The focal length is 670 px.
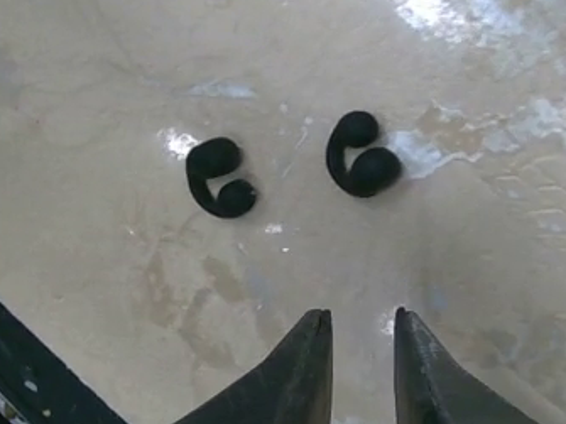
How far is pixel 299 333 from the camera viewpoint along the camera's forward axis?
125mm

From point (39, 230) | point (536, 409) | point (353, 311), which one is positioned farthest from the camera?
point (39, 230)

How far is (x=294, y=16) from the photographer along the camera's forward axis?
22.4cm

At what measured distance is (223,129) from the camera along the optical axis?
234mm

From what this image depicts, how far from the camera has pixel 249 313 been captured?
230 millimetres

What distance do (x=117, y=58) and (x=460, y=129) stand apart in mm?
126

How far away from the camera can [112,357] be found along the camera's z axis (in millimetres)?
250

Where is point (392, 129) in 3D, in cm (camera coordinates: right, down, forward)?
(3.5, -2.6, 21.2)

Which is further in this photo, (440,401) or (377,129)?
(377,129)

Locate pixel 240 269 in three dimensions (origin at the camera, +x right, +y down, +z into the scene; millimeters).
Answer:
(-14, 20, 231)

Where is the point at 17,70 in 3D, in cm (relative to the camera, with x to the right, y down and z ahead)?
(-9.8, -5.3, 26.4)

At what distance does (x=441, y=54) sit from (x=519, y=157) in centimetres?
4.1

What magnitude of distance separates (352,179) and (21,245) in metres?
0.134

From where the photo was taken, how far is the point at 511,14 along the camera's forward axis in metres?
0.199

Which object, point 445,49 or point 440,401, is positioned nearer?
point 440,401

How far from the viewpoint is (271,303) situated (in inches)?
8.93

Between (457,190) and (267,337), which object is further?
(267,337)

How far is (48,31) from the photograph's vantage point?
0.260 metres

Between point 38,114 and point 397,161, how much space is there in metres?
0.140

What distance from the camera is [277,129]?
226 millimetres

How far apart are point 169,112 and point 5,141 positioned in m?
0.070

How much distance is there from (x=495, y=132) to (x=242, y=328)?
107 millimetres

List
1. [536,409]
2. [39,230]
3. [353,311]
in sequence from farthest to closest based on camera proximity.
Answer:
[39,230], [353,311], [536,409]
